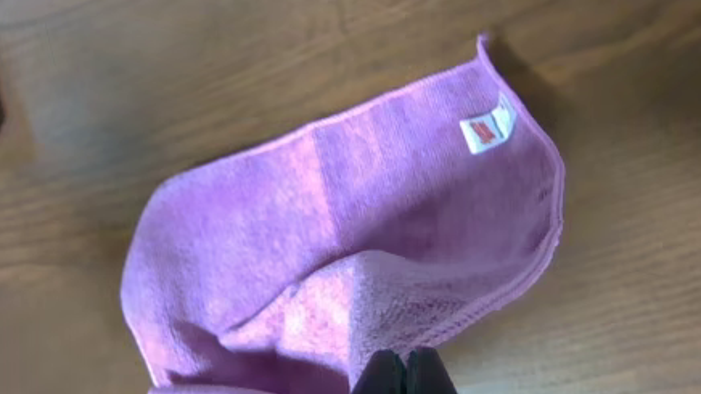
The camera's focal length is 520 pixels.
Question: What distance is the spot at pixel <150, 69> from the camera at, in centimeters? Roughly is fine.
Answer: Roughly 40 centimetres from the viewpoint.

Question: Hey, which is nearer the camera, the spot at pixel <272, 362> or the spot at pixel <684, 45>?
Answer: The spot at pixel <684, 45> is nearer.

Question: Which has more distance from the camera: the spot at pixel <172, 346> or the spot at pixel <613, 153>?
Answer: the spot at pixel <172, 346>

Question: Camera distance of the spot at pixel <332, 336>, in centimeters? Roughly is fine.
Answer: 28 centimetres, roughly.

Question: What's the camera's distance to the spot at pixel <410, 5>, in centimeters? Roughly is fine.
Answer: 32 centimetres.

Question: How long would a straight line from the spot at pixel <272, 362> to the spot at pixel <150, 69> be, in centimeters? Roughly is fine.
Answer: Best guess: 24 centimetres.

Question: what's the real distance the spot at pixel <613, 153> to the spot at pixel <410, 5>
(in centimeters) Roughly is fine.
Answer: About 15 centimetres.

